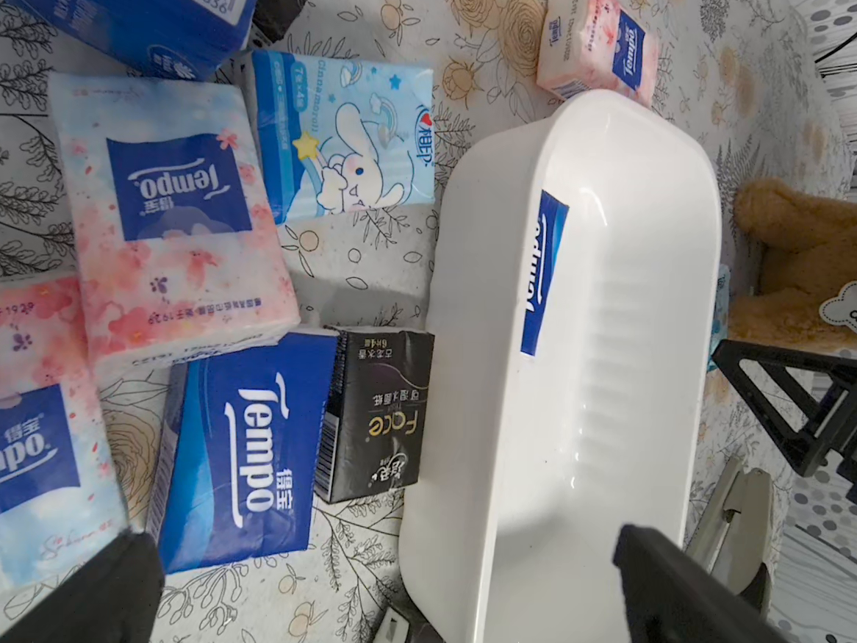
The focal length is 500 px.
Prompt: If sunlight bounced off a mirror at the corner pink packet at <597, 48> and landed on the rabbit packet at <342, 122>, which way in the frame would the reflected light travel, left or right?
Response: left

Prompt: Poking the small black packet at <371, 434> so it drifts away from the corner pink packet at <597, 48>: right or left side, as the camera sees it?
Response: right

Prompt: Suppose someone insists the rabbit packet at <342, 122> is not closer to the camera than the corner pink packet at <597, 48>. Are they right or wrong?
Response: wrong

